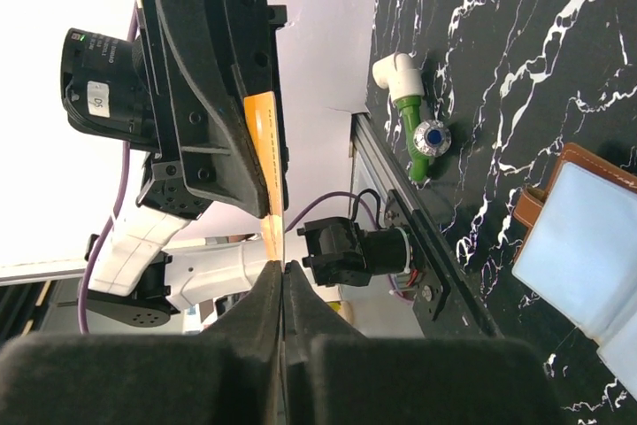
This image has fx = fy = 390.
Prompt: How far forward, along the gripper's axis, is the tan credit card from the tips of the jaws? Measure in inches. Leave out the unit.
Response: 1.2

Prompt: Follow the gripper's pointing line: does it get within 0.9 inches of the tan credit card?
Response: no

